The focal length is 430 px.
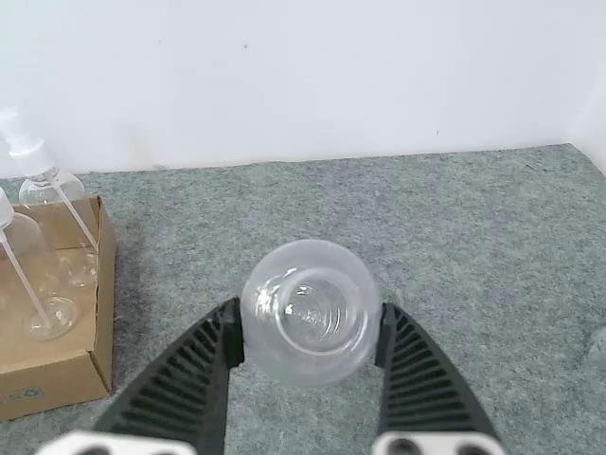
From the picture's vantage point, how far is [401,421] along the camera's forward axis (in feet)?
0.280

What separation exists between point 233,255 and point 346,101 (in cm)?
21.0

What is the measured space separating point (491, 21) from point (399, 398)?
45.0cm

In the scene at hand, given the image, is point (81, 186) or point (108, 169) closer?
point (81, 186)

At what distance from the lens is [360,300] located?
0.426 feet

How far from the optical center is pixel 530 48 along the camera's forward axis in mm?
458

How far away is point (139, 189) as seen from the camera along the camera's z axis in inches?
17.55

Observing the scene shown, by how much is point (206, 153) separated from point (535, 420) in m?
0.388

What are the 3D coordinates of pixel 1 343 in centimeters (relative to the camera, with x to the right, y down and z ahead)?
(-22.3, 8.3, 30.6)

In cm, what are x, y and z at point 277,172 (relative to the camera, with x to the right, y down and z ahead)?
(-3.8, -6.2, 47.7)

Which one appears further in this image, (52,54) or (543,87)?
(543,87)

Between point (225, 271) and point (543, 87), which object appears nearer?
point (225, 271)

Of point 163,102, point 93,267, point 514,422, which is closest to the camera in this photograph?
point 514,422

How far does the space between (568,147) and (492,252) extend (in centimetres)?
25.0

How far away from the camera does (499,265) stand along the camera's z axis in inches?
15.21

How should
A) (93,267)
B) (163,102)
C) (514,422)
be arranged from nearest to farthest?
(514,422) < (93,267) < (163,102)

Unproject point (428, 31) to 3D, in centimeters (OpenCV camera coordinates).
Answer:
(11.6, -19.6, 42.8)

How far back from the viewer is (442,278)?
0.373 meters

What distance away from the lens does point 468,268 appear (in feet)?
1.253

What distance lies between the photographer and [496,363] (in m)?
0.314

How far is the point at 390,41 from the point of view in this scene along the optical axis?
429 millimetres

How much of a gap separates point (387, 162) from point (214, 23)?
0.236m

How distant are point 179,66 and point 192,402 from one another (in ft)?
1.269
